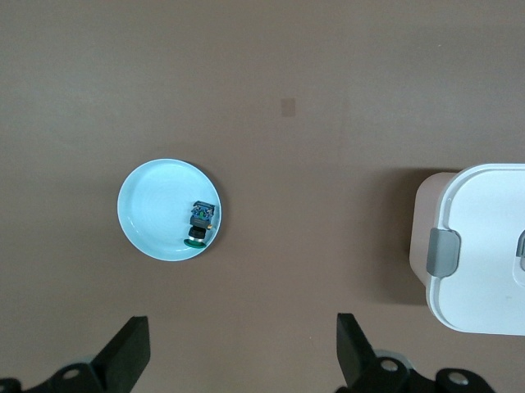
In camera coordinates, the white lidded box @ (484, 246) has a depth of 16.3 inches.
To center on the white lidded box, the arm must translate right.
